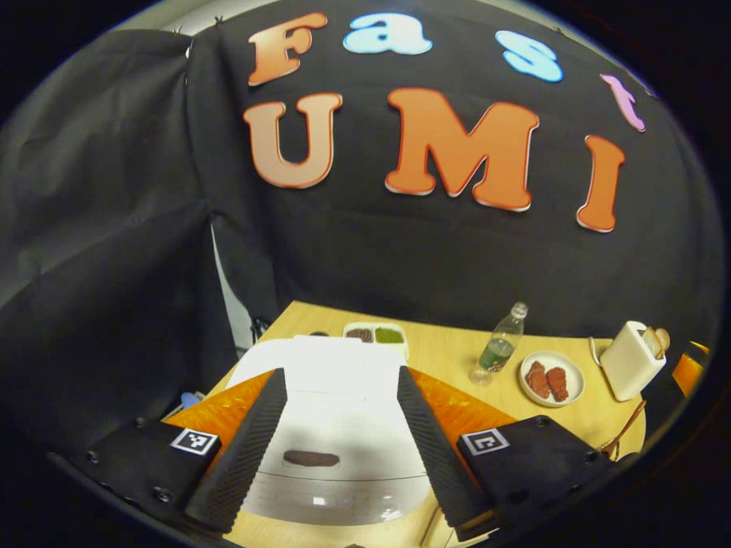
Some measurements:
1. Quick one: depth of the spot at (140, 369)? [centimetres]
Roughly 59.0 centimetres from the viewpoint.
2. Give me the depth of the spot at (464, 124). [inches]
Approximately 18.4 inches.
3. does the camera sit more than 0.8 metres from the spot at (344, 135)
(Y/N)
N
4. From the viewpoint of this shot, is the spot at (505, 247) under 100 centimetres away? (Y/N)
Y
